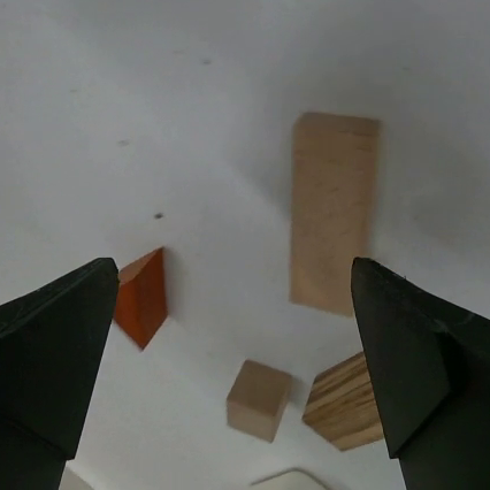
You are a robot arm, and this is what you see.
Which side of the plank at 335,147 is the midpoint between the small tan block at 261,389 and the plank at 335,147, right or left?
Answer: left
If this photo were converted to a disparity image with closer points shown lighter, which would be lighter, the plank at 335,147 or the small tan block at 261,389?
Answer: the plank
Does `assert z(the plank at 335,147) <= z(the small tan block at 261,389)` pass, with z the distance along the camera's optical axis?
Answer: yes
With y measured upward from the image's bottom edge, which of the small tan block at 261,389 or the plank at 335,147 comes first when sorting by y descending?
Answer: the plank
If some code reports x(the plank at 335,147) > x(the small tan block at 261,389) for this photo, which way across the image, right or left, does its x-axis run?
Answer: right
